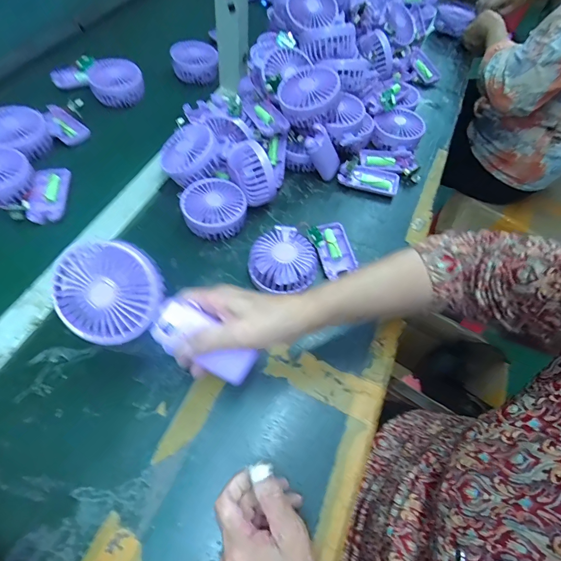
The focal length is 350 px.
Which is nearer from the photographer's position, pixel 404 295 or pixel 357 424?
pixel 404 295

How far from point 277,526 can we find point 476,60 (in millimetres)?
992

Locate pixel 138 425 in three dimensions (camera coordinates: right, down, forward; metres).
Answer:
(-0.148, 0.151, 0.362)

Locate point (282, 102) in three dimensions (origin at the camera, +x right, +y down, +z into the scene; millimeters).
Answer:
(2, -255, 497)

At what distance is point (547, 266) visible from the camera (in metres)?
0.27

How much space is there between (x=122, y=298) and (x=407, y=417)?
0.43 meters

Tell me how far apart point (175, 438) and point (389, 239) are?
0.39m

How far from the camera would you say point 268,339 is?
0.963ft

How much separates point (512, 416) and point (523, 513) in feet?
0.21

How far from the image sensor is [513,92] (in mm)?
649

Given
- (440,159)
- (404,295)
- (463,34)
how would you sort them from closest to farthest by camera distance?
(404,295)
(440,159)
(463,34)

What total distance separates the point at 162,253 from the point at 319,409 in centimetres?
29.2

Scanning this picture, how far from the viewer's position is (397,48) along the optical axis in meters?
0.74

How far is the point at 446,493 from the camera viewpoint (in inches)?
11.30

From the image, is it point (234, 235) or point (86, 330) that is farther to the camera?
point (234, 235)

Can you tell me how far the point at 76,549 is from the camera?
306 mm

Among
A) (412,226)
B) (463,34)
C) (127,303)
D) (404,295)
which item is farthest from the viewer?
(463,34)

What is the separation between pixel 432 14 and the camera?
83.8 cm

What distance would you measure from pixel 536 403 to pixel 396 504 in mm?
192

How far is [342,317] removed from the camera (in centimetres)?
32.3

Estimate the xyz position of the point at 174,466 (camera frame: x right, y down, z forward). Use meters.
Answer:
(-0.106, 0.184, 0.343)

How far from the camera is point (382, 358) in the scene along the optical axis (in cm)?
41.7
